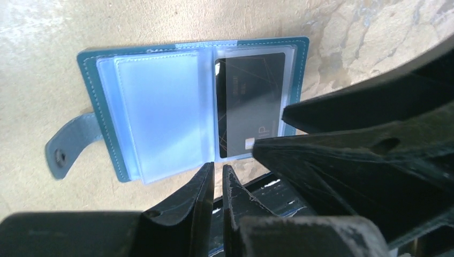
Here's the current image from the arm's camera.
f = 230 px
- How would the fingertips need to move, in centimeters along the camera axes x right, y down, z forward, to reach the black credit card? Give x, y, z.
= 2.2, -6.5, 2.2
